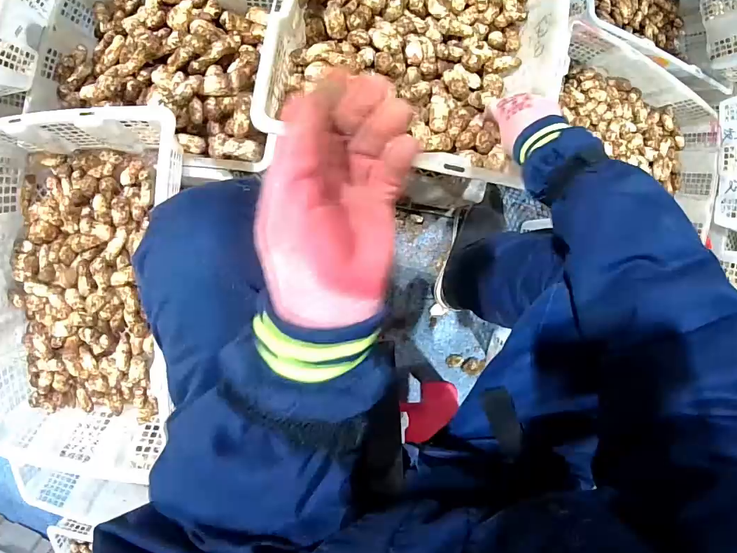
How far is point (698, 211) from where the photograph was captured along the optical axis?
0.734 meters

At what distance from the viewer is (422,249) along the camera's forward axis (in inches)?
32.04

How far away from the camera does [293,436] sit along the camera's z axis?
0.224 metres

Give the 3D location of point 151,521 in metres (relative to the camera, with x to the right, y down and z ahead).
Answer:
(-0.152, 0.162, 0.231)

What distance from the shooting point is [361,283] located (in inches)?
9.13

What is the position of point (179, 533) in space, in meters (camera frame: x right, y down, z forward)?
(-0.129, 0.166, 0.227)

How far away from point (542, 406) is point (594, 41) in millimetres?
691

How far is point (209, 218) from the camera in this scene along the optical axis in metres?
0.307

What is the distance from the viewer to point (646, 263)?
27.9 centimetres

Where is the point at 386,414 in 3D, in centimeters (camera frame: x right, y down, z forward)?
(1.7, 13.5, 40.7)

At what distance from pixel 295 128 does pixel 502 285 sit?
43.3 cm

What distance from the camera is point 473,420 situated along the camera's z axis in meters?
0.442

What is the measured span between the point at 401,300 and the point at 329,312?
62.1 cm

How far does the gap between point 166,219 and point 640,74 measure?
2.845ft

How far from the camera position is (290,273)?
209mm

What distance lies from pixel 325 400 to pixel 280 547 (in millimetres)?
116

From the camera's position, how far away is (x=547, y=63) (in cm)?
49.0
